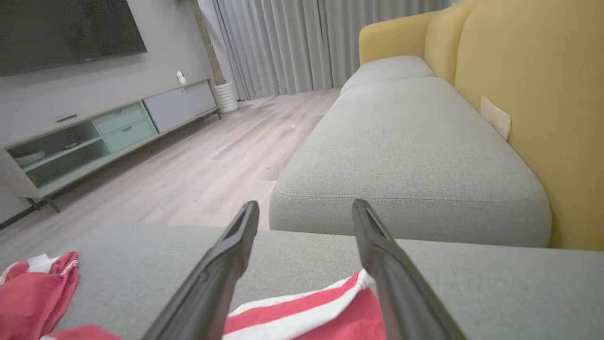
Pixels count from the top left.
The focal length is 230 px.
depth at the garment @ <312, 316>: 0.2 m
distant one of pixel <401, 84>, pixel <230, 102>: pixel <230, 102>
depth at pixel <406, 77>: 1.3 m
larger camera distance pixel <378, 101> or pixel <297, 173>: pixel <378, 101>
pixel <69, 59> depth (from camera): 1.7 m
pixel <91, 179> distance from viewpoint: 2.0 m
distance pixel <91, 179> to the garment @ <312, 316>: 2.5 m
